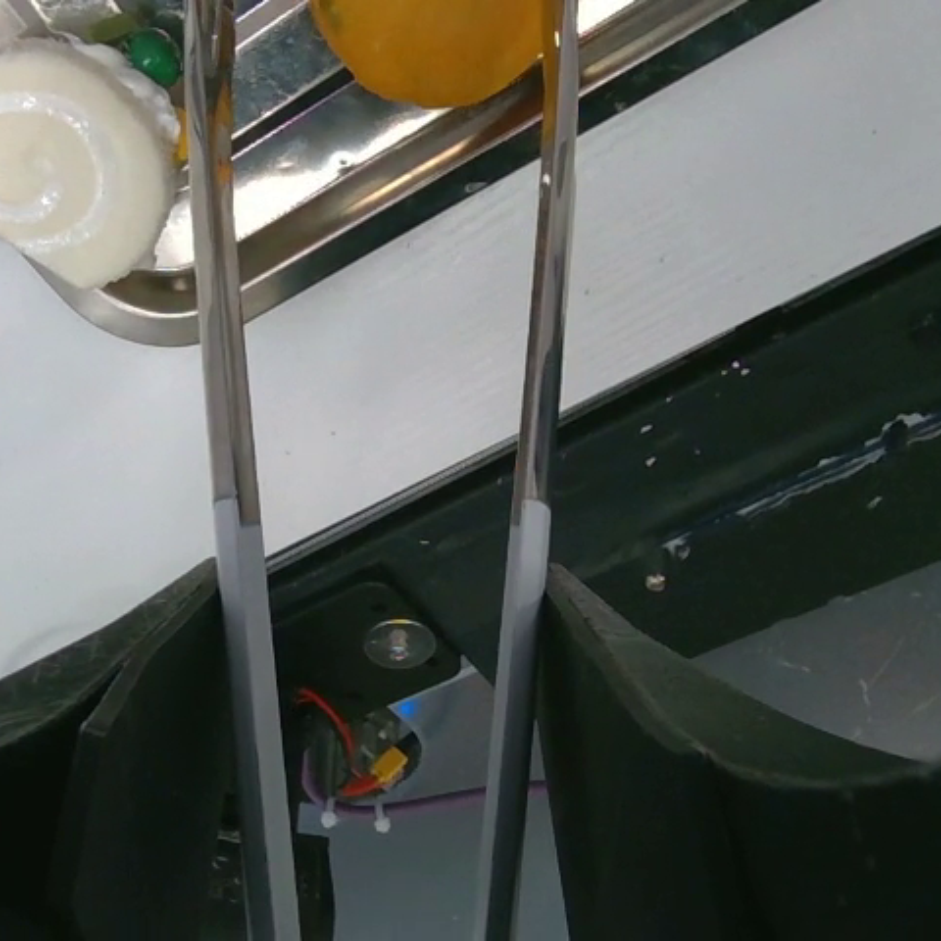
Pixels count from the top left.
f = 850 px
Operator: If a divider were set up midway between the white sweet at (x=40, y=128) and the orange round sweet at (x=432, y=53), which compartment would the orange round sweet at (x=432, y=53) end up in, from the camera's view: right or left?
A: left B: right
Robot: B
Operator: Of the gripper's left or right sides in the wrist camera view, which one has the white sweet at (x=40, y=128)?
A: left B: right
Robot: A
